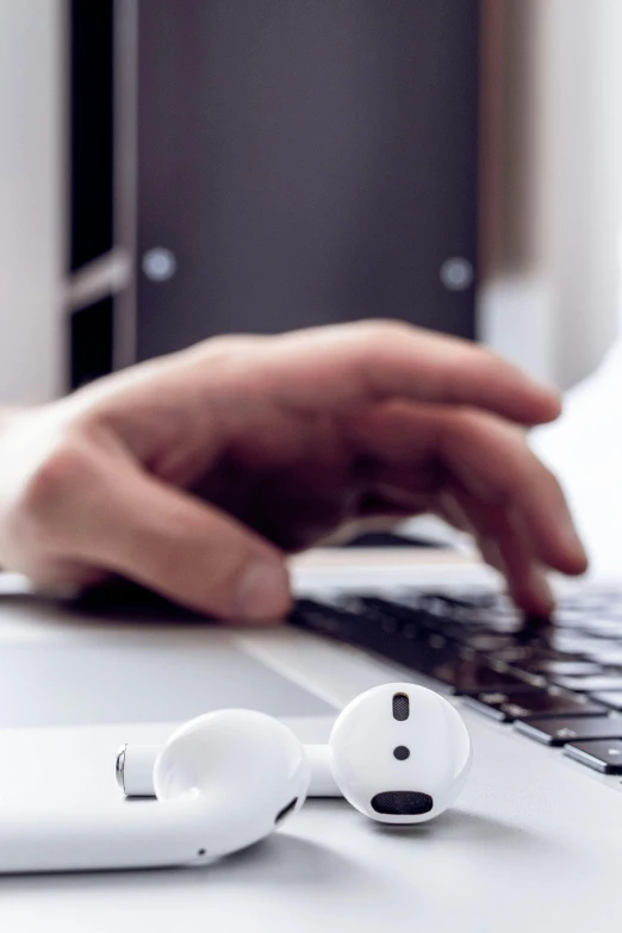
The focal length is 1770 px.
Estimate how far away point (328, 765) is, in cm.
20.4
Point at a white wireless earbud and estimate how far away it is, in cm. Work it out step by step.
Position in the image: (369, 757)
Opposite edges: (117, 773), (470, 750)
Apparent size = √((470 − 117)² + (773 − 750)²) = 354 px
Physical size ≈ 4.0 cm
Depth = focal length × physical size ÷ apparent size = 1770 × 4.0 ÷ 354 = 20.0 cm
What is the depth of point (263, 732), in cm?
19.6
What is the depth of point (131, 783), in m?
0.20
